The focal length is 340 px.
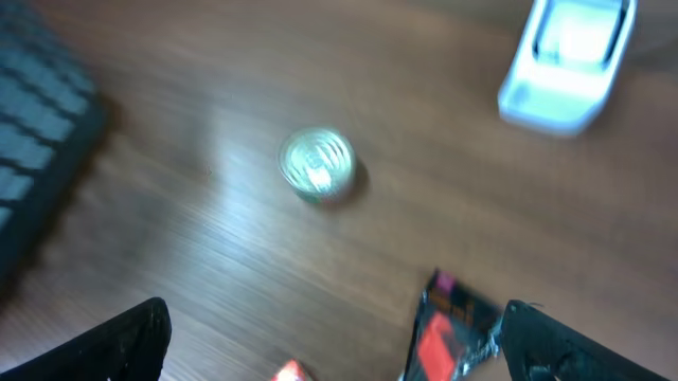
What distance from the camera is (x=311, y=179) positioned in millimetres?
340

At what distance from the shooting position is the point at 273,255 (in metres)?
0.347

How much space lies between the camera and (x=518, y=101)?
0.368 meters

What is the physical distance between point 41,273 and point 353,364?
33.6 cm

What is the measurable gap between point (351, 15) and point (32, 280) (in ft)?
1.593

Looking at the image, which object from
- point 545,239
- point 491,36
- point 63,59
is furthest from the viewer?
point 491,36

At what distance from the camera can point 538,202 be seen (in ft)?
1.138

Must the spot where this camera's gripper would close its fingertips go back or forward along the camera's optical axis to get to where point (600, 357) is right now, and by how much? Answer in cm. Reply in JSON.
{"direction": "back", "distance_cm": 3.2}

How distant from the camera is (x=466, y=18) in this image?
0.447 metres

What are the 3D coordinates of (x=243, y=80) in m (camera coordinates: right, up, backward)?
(-0.117, 0.138, -0.435)

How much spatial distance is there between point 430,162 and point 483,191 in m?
0.062

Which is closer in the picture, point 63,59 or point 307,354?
point 307,354

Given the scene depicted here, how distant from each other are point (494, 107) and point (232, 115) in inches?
12.09

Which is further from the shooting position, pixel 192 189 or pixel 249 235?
pixel 192 189

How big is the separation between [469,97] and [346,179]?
182mm

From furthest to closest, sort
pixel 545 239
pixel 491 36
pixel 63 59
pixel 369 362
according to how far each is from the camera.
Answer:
pixel 491 36 > pixel 63 59 > pixel 545 239 > pixel 369 362

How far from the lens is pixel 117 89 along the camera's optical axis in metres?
0.446

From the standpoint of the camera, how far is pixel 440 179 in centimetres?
36.4

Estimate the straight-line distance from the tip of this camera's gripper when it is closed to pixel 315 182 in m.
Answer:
0.248

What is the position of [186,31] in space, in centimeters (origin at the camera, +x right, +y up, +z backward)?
(-20.7, 22.1, -47.6)

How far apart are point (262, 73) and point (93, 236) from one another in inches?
10.61

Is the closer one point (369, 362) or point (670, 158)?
point (369, 362)

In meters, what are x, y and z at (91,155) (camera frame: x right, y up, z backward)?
(-0.294, 0.041, -0.410)

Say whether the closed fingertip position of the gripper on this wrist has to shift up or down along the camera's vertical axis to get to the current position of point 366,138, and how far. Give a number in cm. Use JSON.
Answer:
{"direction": "up", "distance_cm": 9.3}

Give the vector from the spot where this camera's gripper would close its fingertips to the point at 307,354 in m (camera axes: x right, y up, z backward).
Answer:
(-0.025, -0.115, -0.216)

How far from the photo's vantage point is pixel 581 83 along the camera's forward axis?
327 mm

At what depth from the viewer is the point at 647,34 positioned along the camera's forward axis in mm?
381
